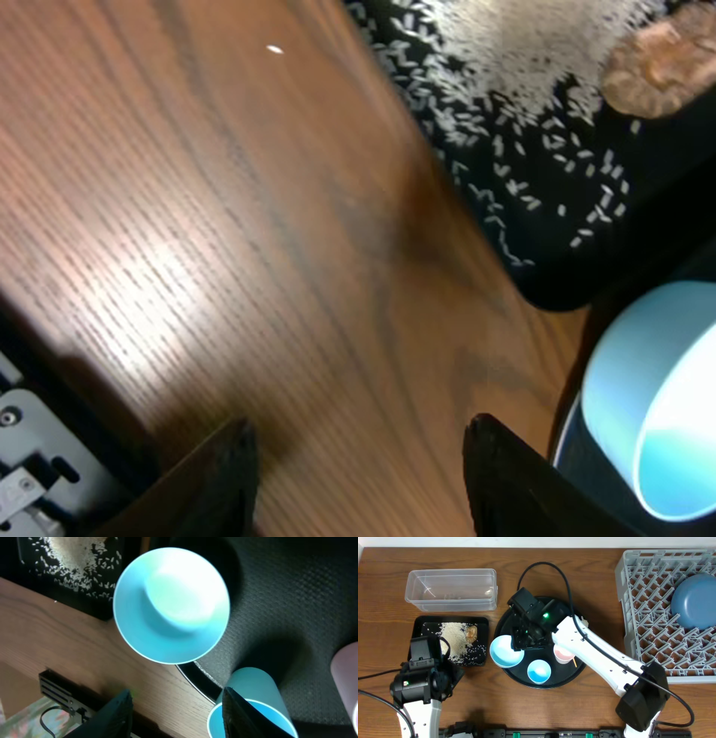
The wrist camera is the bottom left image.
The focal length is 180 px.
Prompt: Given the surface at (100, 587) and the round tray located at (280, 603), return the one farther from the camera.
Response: the surface at (100, 587)

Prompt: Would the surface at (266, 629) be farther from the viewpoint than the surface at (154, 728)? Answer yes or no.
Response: no

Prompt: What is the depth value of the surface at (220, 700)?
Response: 17.2 cm

